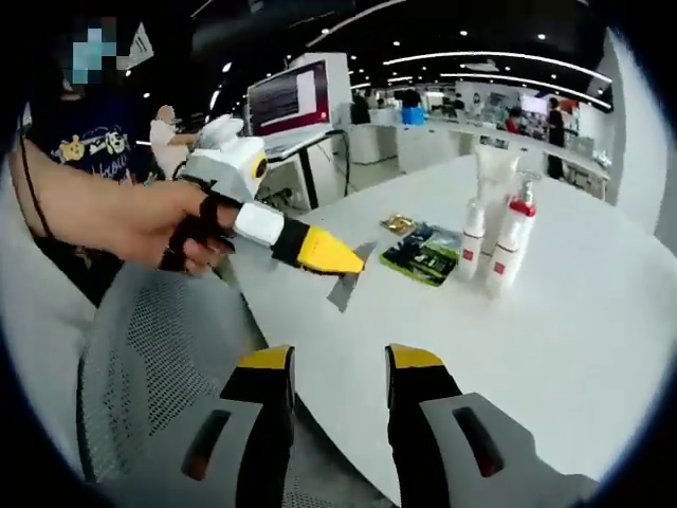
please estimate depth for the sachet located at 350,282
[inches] 6.8 in
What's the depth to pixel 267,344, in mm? 271 mm
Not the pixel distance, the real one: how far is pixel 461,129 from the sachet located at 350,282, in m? 2.896 m
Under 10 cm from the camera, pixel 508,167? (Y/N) N
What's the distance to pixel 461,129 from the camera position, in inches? 85.0 in
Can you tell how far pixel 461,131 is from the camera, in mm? 2048 mm
